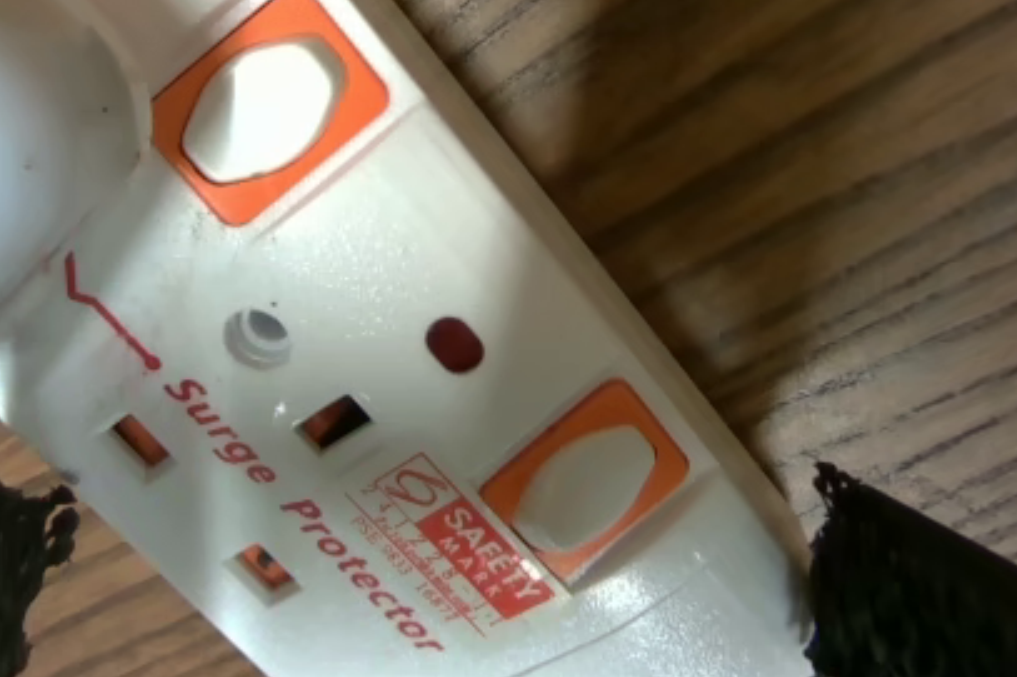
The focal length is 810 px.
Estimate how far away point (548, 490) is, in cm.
9.1
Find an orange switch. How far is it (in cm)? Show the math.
Pixel: (603, 465)
Edge pixels: (523, 536), (656, 419)
Span in pixels = √((656 − 523)² + (536 − 419)²) = 177 px
True span ≈ 2.0 cm
Distance = focal length × true span ÷ span in pixels = 810 × 2.0 ÷ 177 = 9.2 cm
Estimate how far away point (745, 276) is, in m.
0.10
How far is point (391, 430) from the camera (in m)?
0.09
